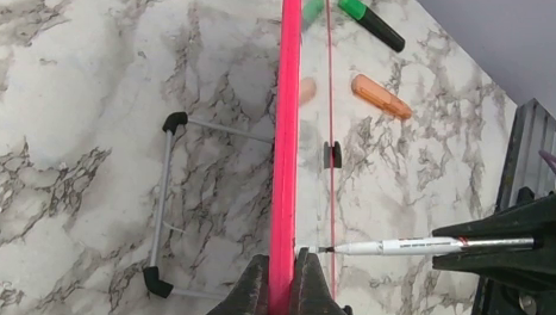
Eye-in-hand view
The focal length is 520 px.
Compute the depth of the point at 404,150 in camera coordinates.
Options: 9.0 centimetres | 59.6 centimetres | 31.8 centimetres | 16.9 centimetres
59.6 centimetres
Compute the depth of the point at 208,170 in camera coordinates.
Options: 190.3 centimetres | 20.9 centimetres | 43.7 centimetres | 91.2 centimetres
43.7 centimetres
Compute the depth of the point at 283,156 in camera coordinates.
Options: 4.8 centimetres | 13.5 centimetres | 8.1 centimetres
13.5 centimetres
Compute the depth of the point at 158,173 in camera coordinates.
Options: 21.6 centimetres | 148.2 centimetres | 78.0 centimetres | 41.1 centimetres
41.1 centimetres
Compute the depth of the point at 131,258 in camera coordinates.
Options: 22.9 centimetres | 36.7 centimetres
36.7 centimetres
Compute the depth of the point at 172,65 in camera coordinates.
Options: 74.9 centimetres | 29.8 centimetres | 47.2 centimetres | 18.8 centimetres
47.2 centimetres
